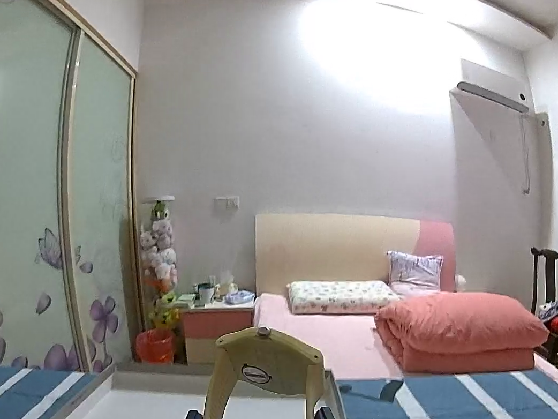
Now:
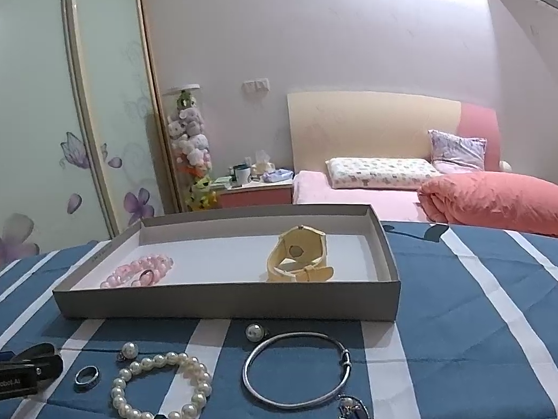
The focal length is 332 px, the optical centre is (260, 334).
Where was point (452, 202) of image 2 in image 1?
[408, 330]
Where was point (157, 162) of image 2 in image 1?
[126, 270]
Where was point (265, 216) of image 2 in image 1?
hidden
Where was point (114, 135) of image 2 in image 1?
[89, 236]
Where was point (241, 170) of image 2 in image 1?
[205, 289]
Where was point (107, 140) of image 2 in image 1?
[81, 241]
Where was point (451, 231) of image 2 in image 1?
[405, 386]
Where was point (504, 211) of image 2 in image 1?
[458, 335]
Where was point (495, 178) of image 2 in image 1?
[450, 300]
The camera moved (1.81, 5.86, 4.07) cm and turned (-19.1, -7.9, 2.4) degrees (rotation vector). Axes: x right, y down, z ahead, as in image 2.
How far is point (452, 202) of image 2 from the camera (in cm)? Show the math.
Same point in image 1: (408, 330)
Lens distortion: too large to triangulate
Estimated depth ≈ 95.3 cm
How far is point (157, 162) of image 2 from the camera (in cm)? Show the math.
Same point in image 1: (126, 270)
Lens distortion: too large to triangulate
Estimated depth ≈ 193.6 cm
